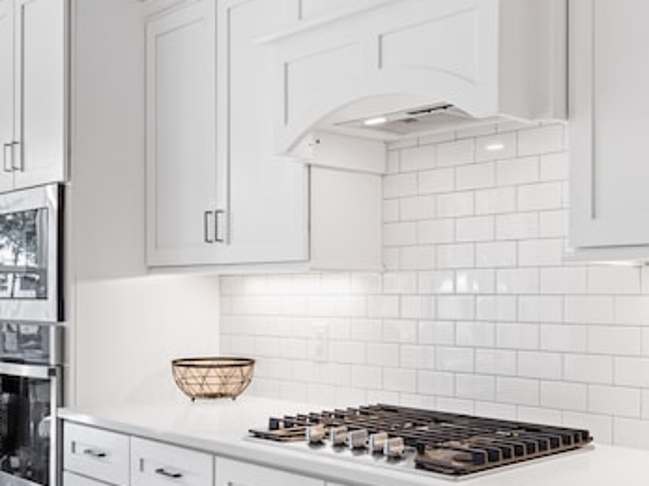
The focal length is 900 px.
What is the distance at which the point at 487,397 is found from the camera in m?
2.59

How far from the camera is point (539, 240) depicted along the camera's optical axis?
2.46m

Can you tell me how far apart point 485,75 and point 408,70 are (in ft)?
0.79

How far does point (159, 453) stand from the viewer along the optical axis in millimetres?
2689

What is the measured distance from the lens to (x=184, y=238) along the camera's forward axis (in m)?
3.19

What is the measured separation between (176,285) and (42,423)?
0.68 meters

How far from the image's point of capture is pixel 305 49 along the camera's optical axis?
8.19ft

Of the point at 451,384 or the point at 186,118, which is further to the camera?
the point at 186,118

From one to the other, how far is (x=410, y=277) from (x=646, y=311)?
844mm

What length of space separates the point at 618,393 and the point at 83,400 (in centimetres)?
185

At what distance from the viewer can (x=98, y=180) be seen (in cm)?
328

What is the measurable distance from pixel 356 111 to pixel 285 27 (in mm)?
327

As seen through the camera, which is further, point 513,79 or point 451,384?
point 451,384

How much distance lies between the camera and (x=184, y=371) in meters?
3.20

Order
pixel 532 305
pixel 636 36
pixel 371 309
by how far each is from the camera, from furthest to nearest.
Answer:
pixel 371 309, pixel 532 305, pixel 636 36

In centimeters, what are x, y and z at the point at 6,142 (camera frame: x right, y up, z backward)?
(-121, 38, -361)

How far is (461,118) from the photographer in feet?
8.30

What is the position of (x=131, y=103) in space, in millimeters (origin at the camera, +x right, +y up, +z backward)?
(-694, 503, -3385)

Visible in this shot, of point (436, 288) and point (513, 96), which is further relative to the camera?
point (436, 288)

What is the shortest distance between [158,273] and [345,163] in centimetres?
93

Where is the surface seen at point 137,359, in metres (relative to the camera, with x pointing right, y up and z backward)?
(-0.67, -0.43, -3.31)

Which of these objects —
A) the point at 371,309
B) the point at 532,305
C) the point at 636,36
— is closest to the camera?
the point at 636,36

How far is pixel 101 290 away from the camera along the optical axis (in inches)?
127
